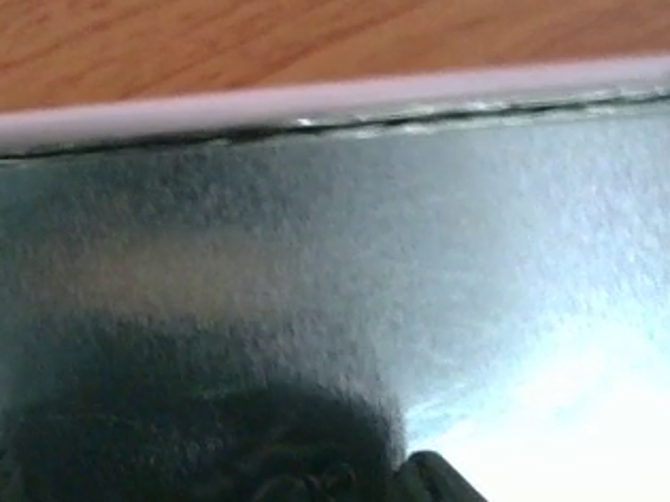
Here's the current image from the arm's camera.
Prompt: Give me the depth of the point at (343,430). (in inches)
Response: approximately 4.1 inches

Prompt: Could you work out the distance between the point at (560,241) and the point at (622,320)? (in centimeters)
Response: approximately 1.2 centimeters

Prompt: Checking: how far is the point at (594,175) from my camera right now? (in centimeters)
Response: approximately 10.5 centimeters

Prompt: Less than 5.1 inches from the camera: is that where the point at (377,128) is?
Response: yes

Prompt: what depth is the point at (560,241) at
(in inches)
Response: approximately 4.2 inches

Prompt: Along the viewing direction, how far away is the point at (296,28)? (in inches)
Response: approximately 3.9 inches

